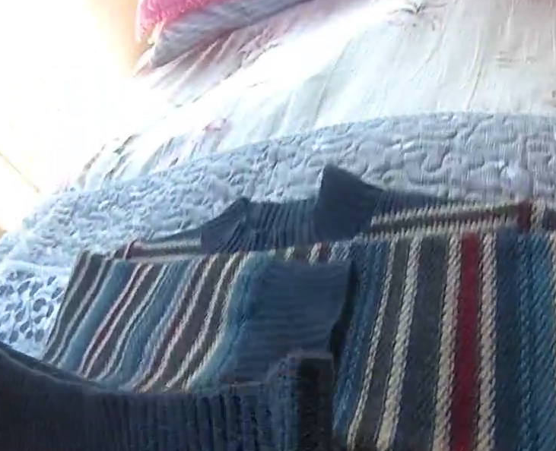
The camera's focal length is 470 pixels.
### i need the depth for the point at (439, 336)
0.248 meters

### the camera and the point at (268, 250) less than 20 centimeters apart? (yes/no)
no

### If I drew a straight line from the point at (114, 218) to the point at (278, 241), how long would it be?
0.350 meters

